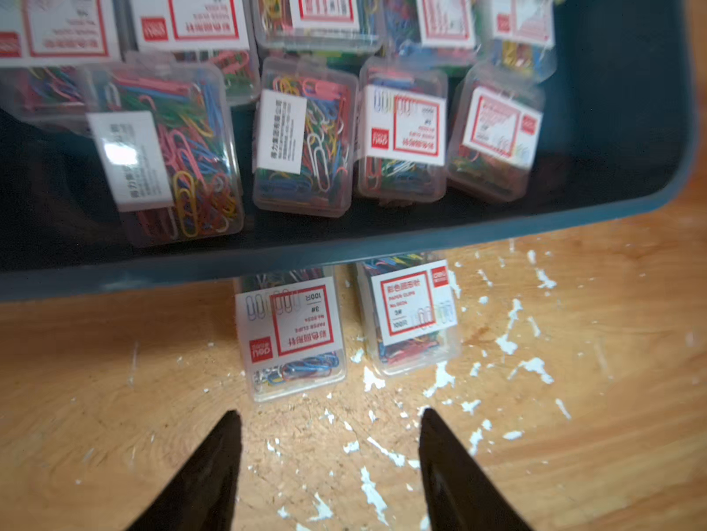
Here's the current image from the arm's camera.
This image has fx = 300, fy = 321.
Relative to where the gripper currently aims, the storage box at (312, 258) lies 6 millimetres left and 41 millimetres up.
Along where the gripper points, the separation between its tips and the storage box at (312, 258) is 30 millimetres.
